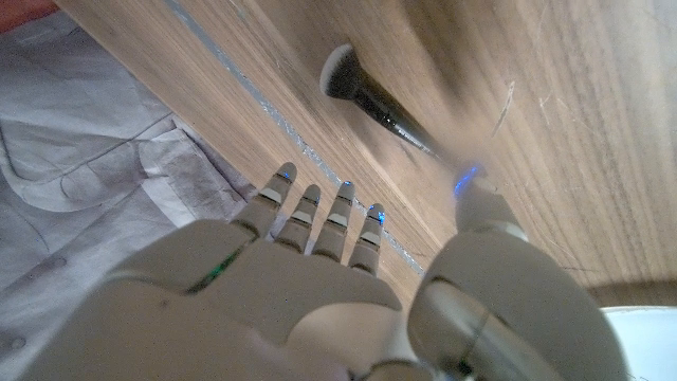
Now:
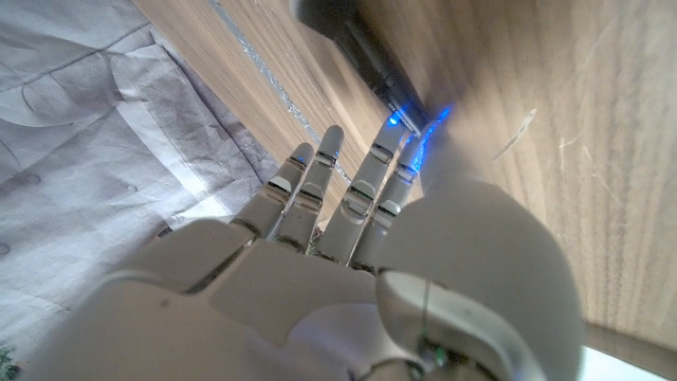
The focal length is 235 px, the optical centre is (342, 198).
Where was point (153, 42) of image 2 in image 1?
[175, 127]
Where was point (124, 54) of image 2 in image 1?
[149, 140]
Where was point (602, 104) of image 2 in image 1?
[559, 61]
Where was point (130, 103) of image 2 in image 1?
[153, 179]
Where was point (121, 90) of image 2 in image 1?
[146, 169]
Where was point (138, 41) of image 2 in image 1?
[161, 128]
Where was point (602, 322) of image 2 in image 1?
[637, 275]
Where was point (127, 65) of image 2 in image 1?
[152, 148]
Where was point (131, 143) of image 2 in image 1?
[153, 215]
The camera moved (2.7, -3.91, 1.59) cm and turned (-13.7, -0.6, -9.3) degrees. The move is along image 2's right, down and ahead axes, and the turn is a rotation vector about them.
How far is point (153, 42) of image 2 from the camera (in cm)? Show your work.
In image 1: (175, 127)
Lens distortion: small, but non-square pixels can throw off triangulation
Depth ≈ 37.5 cm
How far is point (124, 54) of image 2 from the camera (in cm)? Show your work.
In image 1: (149, 140)
Lens distortion: small, but non-square pixels can throw off triangulation
Depth ≈ 35.9 cm
